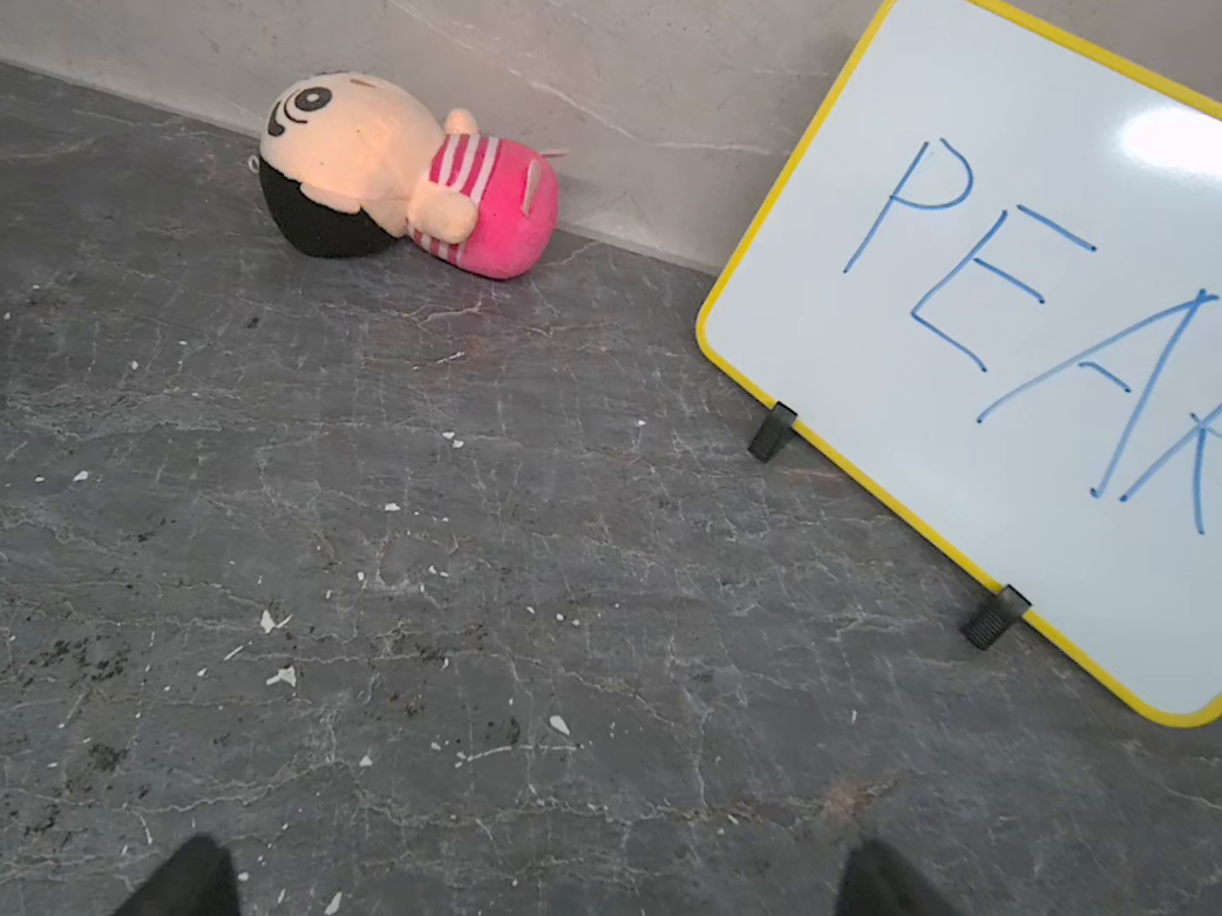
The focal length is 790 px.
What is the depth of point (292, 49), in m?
0.548
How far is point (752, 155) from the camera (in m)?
0.538
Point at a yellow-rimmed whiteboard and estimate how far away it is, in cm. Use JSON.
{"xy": [1159, 354], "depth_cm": 34.4}
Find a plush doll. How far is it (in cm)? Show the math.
Position in the image: (370, 174)
Opposite edges: (258, 155), (557, 193)
Size in pixels = sqrt((557 - 258)**2 + (193 - 155)**2) = 301 px
Physical size ~ 16.9 cm
Depth = focal length * physical size / size in pixels = 790 * 16.9 / 301 = 44.4 cm
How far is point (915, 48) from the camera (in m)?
0.392
